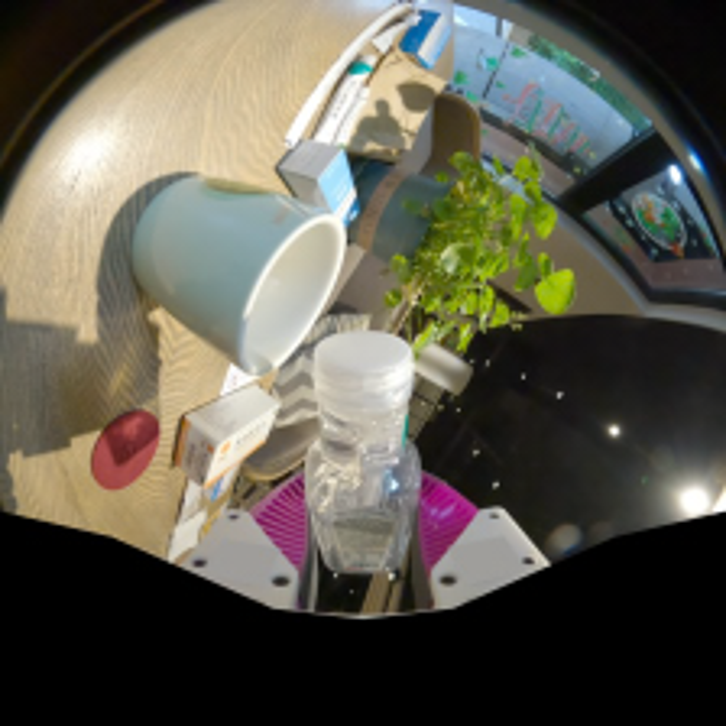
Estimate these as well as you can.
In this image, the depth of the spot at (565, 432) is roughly 93.9 inches.
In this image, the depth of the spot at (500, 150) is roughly 43.0 inches.
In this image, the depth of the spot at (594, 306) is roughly 71.6 inches.
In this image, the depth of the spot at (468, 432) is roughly 178.8 inches.
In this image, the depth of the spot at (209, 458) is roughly 9.5 inches.
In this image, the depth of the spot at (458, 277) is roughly 11.1 inches.
